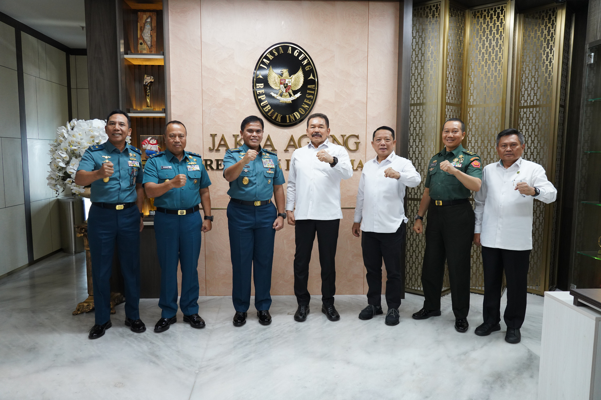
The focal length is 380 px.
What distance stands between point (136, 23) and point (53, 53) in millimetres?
2998

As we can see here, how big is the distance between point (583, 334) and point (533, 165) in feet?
5.73

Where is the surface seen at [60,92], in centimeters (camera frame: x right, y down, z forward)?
(-388, -175, 620)

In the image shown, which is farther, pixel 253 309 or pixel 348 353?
pixel 253 309

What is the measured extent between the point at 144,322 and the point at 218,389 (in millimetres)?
1328

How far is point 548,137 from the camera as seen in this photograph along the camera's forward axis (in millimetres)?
3998

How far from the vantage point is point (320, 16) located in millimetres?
3891

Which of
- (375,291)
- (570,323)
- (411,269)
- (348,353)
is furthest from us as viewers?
(411,269)

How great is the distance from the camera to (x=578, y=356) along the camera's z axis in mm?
1616

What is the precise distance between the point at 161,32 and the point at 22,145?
2823mm

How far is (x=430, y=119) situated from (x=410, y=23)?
38.4 inches

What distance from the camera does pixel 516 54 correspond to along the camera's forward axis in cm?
405

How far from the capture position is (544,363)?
6.05ft

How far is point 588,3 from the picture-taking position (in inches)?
133

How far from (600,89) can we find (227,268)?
381 cm

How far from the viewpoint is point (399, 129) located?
155 inches

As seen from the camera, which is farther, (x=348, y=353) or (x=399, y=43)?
(x=399, y=43)

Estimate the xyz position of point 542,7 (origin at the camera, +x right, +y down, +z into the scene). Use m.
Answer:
(2.47, -1.97, 3.92)

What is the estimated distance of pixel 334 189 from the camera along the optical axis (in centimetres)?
340

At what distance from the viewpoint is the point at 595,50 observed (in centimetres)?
325

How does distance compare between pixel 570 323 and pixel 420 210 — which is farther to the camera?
pixel 420 210

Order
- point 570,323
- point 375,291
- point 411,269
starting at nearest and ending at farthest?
point 570,323, point 375,291, point 411,269

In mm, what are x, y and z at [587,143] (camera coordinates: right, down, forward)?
(2498, -493, 3340)
